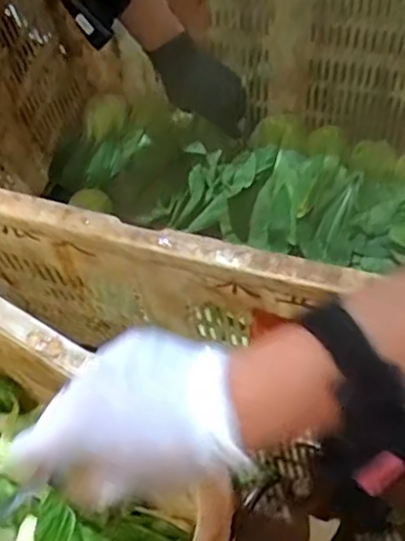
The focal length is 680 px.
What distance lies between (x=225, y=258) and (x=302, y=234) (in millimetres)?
403

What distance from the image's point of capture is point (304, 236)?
2.895 ft

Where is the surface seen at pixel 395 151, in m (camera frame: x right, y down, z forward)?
(0.271, -0.164, 0.951)

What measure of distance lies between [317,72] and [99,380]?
0.693m

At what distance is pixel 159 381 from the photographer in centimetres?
32.8

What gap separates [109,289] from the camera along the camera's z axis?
25.34 inches

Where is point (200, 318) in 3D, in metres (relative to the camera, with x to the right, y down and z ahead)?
(-0.002, 0.047, 0.637)

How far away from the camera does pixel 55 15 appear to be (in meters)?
0.904

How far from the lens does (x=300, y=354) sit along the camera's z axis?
0.315 metres

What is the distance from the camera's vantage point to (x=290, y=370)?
1.030 feet

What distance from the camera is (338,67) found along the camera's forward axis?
901mm

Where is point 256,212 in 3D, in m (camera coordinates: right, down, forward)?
(0.074, -0.076, 0.927)

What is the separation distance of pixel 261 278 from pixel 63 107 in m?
0.594

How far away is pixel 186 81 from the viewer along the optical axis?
0.875 meters

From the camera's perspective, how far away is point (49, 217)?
1.737 ft

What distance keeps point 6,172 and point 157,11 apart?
0.870 ft
